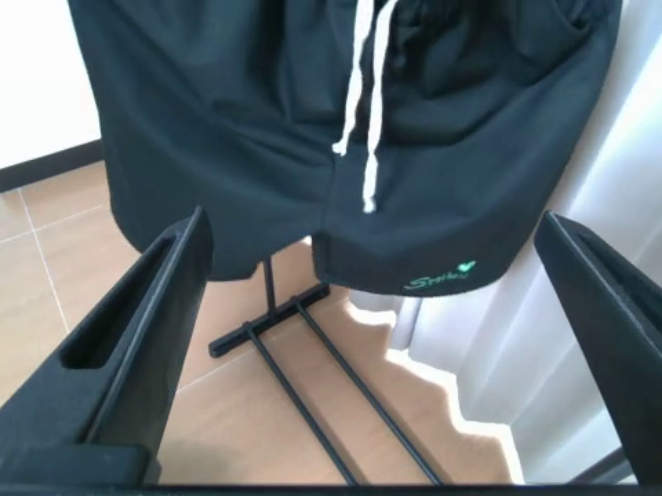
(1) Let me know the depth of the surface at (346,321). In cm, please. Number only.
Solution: 127.0
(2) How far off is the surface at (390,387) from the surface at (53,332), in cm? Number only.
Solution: 90.7
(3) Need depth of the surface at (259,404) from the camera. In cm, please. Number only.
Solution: 112.0
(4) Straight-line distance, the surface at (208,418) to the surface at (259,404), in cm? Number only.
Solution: 12.7
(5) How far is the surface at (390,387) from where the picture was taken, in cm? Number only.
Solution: 114.5
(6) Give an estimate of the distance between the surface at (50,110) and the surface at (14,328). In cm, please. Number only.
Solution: 73.7
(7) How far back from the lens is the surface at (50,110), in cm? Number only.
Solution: 147.0
